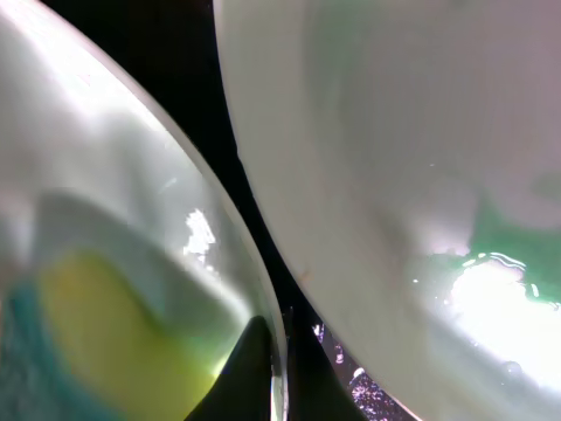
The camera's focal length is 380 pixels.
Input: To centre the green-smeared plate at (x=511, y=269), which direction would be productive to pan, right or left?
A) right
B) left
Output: A
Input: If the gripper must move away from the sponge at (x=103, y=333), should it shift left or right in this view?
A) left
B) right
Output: B
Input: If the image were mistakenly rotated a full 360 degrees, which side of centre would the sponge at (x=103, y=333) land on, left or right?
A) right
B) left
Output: B
